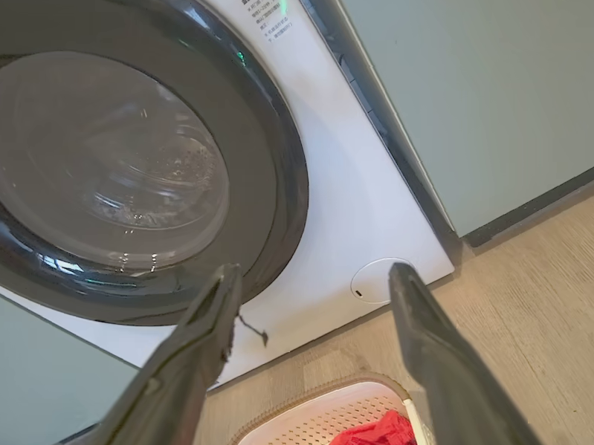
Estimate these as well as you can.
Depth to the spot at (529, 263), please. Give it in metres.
0.582 m
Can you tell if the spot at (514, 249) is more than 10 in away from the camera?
yes
